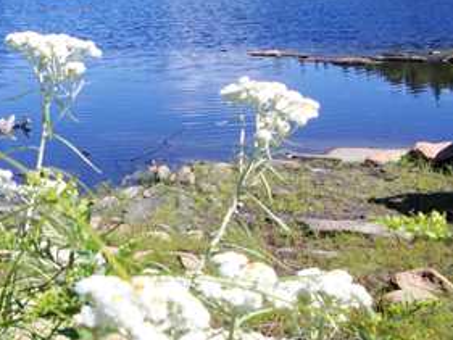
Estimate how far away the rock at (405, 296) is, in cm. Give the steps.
Opposite edges: (380, 296), (437, 294)
Actual size ≈ 38.3 cm
Size in the image = sqrt((437 - 380)^2 + (296 - 294)^2) = 57 px
Focal length ≈ 770 px
Distance from the camera = focal length * actual size / size in the image = 770 * 38.3 / 57 = 517.4 cm
